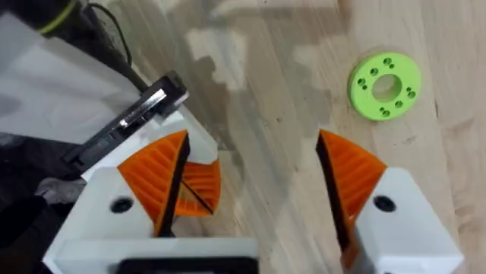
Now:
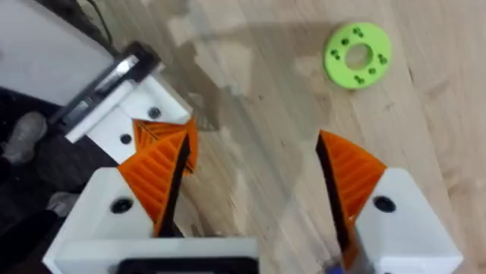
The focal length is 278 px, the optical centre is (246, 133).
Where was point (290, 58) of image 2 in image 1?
[314, 83]
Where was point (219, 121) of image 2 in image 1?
[233, 141]
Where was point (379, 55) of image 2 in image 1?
[408, 88]
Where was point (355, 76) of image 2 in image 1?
[380, 107]
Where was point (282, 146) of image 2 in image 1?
[296, 171]
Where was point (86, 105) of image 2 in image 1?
[106, 143]
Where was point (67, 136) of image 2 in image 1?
[83, 175]
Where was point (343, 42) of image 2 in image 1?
[372, 71]
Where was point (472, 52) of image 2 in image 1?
out of view
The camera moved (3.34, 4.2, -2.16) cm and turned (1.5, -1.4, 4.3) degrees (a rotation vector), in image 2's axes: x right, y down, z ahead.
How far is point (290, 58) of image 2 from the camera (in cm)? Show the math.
Same point in image 1: (314, 83)
Lens distortion: small
Corrected for the turn = (314, 83) rotated by (-1.5, 1.4, -4.3) degrees = (317, 85)
Disparity in x = 317 − 290 = 27 px
Pixels from centre = 317 − 246 = 71 px
Depth = (focal length × move right − pixels from centre × move ahead) / disparity = (278 × 3.34 − 71 × (-2.16)) / 27 = (928.52 − (-153.36)) / 27 = 1081.88 / 27 = 40.1 cm
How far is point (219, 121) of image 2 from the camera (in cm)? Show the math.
Same point in image 1: (233, 141)
Lens distortion: small
Corrected for the turn = (233, 141) rotated by (-1.5, 1.4, -4.3) degrees = (241, 149)
Disparity in y = 149 − 121 = 28 px
Pixels from centre = 149 − 133 = 16 px
Depth = (focal length × move down − pixels from centre × move ahead) / disparity = (278 × 4.2 − 16 × (-2.16)) / 28 = (1167.6 − (-34.56)) / 28 = 1202.16 / 28 = 42.9 cm
